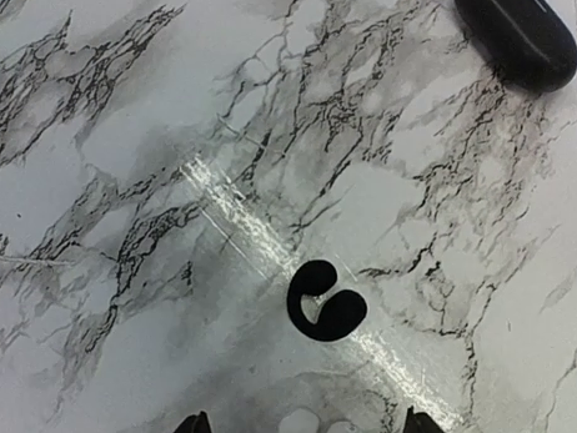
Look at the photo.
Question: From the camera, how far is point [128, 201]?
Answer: About 5.8 inches

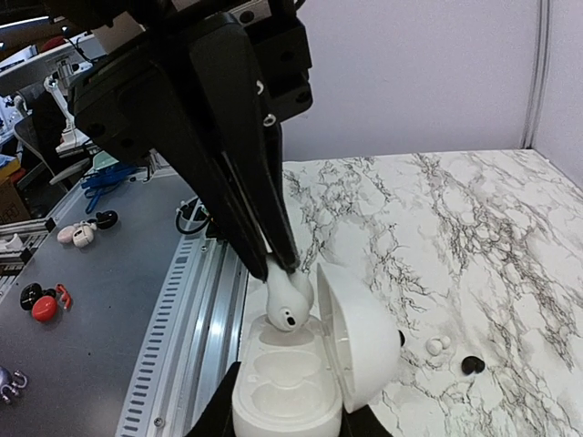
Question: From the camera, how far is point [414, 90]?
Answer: About 25.3 inches

